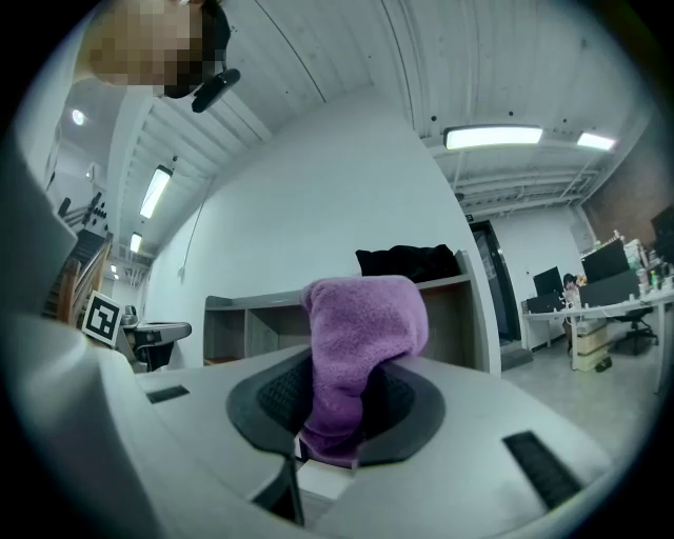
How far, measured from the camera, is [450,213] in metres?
0.404

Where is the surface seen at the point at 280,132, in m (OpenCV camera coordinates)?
(-0.496, -1.177, 1.123)

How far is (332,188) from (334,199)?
61mm

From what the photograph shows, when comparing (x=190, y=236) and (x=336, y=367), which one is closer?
(x=336, y=367)

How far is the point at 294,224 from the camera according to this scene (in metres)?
0.643

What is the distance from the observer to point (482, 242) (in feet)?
6.634

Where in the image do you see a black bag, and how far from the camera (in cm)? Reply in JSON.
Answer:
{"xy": [405, 260], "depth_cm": 34.9}

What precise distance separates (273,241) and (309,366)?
2.171 ft

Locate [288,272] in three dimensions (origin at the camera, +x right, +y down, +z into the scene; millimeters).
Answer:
(-183, 28, 583)

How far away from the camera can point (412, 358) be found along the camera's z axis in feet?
0.233

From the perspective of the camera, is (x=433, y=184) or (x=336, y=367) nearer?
(x=336, y=367)

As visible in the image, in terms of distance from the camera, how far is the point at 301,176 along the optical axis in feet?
2.406

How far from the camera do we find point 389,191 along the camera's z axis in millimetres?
508

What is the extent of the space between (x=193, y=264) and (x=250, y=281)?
0.882 m

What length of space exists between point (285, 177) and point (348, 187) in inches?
16.83

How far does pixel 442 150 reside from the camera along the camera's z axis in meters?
1.306

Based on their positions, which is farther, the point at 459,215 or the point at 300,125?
the point at 300,125

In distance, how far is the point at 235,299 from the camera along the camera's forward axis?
26.24 inches
